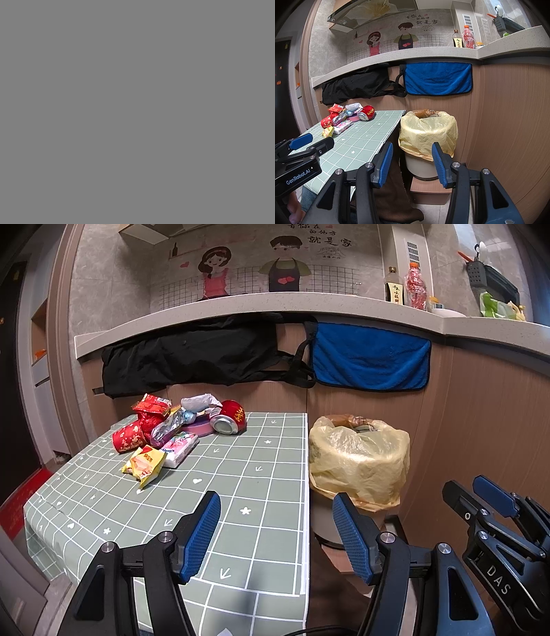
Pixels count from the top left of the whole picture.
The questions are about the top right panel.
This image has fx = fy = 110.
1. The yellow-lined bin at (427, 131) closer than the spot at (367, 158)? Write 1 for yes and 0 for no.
0
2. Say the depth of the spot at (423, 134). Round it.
About 14 in.
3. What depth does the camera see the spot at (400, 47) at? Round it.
About 37 in.
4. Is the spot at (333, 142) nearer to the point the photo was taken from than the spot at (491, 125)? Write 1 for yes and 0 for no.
1
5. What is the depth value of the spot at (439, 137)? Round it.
About 14 in.
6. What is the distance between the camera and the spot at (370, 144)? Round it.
About 13 in.
